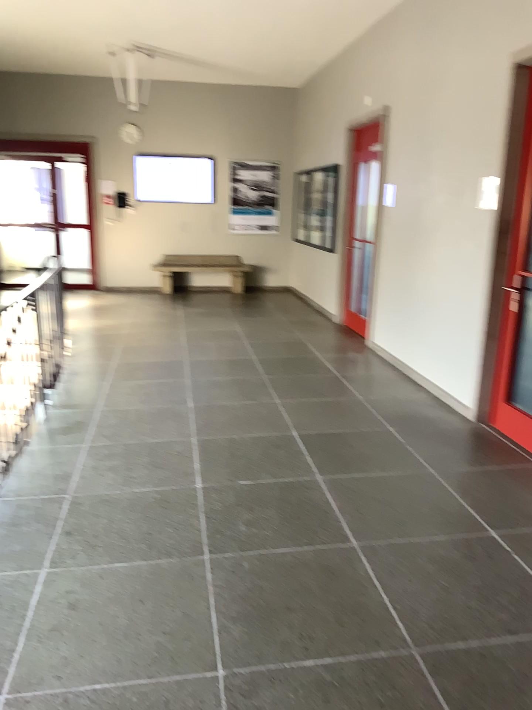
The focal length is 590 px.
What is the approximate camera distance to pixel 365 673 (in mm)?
1985

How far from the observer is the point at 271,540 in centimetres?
275

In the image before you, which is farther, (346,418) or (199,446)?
(346,418)

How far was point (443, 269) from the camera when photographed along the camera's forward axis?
15.5 feet

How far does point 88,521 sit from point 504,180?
3.26m

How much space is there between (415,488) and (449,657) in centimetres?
127

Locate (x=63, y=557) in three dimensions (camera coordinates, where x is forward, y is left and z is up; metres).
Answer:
(2.60, 0.89, -0.90)

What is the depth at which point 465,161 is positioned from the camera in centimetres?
438

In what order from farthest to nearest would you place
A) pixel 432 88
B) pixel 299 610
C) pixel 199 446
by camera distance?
1. pixel 432 88
2. pixel 199 446
3. pixel 299 610

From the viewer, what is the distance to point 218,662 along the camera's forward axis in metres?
2.01

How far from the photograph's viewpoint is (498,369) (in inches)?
160

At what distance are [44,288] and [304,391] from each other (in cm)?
218

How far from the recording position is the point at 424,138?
4.97 m

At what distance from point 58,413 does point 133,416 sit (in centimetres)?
55

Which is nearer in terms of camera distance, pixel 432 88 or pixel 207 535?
pixel 207 535

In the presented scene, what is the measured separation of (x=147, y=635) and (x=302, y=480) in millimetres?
1406

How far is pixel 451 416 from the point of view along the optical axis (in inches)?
174

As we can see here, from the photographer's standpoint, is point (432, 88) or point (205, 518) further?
point (432, 88)

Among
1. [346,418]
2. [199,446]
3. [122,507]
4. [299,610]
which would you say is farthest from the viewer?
[346,418]

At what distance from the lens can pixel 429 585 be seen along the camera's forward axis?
2.45 meters

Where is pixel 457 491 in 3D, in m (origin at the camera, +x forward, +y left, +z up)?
(3.26, -1.05, -0.76)

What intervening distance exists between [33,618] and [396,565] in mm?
1485

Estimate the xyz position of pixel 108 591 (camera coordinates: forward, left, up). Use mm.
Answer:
(2377, 639, -955)
